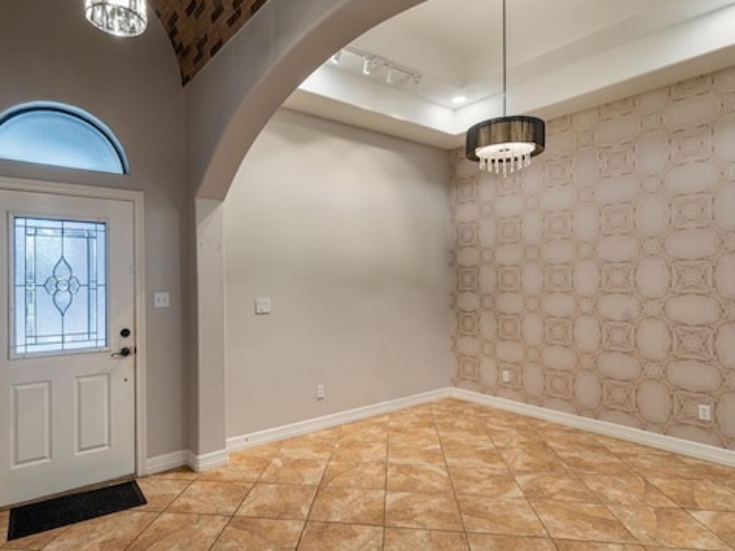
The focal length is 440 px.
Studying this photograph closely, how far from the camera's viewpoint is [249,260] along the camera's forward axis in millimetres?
3856

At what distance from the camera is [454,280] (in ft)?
18.5

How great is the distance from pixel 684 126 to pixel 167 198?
4.31 meters

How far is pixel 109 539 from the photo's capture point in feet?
7.77

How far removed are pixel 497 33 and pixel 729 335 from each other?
125 inches

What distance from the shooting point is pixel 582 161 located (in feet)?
14.7

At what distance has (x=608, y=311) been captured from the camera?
4.32m

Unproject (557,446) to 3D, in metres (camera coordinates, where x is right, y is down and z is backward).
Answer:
(1.64, 1.50, -3.96)

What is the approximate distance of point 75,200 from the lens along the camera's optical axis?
2.92 m

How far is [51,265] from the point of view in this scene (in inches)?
112

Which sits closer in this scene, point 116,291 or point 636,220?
point 116,291

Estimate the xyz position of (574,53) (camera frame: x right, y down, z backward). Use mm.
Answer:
(1812, -1960, -4025)

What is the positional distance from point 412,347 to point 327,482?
2.26 metres

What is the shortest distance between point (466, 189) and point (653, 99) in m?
1.98

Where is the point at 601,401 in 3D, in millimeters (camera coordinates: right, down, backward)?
(2217, 1210, -4373)

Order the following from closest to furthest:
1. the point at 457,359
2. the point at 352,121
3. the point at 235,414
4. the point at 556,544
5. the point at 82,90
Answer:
the point at 556,544, the point at 82,90, the point at 235,414, the point at 352,121, the point at 457,359

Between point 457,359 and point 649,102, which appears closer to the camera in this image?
point 649,102

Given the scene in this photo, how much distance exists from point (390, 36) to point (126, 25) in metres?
2.54

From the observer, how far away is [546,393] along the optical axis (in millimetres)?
4740

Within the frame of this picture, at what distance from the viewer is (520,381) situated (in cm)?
496

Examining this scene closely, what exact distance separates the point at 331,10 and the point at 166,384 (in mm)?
2848

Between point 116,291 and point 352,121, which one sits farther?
point 352,121

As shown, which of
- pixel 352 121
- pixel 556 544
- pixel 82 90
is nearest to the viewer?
pixel 556 544
